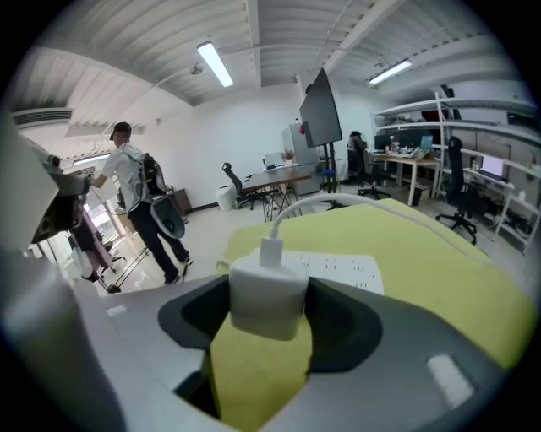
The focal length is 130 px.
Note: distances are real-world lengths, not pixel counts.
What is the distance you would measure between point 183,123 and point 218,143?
1135 mm

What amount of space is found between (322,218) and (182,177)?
12.527 ft

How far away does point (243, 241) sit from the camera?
1.116 feet

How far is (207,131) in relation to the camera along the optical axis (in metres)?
2.589

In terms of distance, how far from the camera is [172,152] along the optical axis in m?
2.709

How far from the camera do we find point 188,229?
7.795 feet

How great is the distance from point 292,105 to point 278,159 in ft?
5.643

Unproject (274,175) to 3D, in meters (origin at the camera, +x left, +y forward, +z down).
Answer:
(-0.044, 1.402, -0.448)

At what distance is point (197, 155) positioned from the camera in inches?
110.62

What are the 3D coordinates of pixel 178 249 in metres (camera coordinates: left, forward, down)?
(1.097, 1.312, 0.416)

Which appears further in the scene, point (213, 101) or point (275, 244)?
point (213, 101)

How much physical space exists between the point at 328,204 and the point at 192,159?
3.347m

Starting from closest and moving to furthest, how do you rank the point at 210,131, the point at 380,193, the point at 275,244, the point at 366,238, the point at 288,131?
the point at 275,244, the point at 366,238, the point at 380,193, the point at 288,131, the point at 210,131

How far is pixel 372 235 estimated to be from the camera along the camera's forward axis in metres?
0.244

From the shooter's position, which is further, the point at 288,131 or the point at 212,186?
the point at 212,186

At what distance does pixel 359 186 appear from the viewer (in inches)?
104.27

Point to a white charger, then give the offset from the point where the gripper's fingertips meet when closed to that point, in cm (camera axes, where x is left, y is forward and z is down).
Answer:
(268,288), offset (-0.6, -4.0, -1.1)

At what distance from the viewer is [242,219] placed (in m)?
2.350
